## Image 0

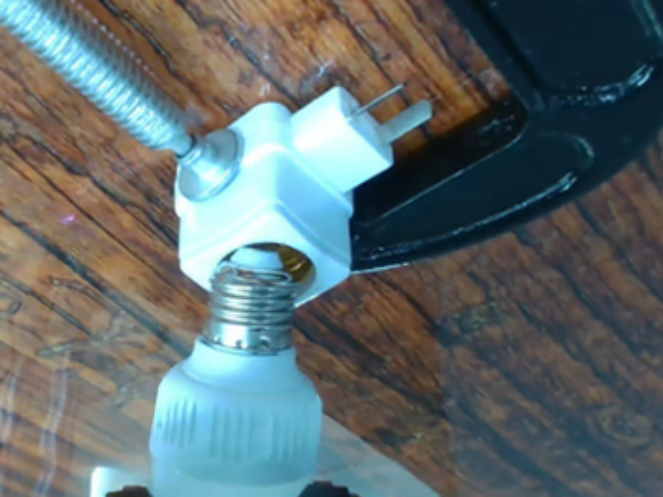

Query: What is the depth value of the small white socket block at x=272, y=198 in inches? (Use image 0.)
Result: about 9.2 inches
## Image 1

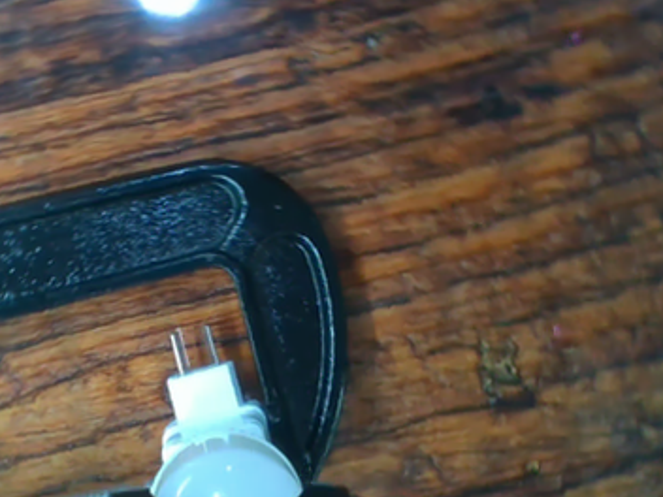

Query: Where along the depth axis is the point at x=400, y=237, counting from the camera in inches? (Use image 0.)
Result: about 11.1 inches
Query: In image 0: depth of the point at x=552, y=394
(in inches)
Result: about 15.7 inches
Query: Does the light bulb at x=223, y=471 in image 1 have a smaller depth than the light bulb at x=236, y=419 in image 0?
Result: no
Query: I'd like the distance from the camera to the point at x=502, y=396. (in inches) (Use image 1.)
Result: about 14.3 inches
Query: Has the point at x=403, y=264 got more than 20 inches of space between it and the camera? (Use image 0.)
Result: no
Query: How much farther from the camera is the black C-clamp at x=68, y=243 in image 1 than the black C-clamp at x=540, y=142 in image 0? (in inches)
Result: 3.1 inches
